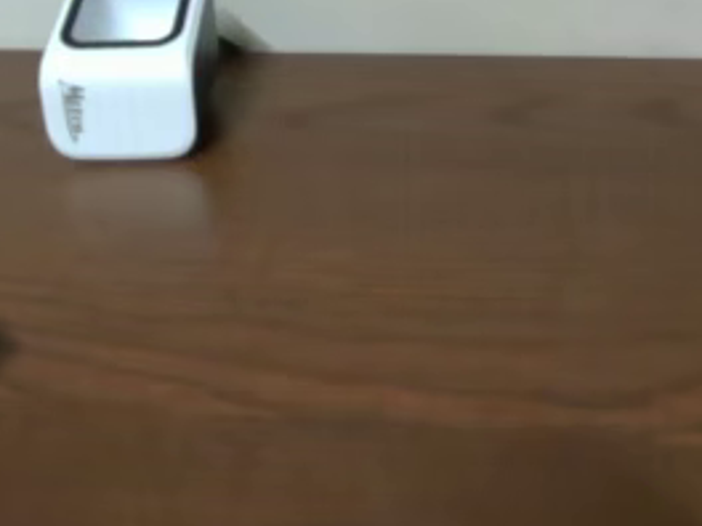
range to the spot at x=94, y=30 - 488 millimetres
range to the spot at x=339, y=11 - 591 millimetres
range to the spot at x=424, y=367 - 353 millimetres
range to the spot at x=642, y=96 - 532 millimetres
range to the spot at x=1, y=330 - 384 millimetres
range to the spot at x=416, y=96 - 548 millimetres
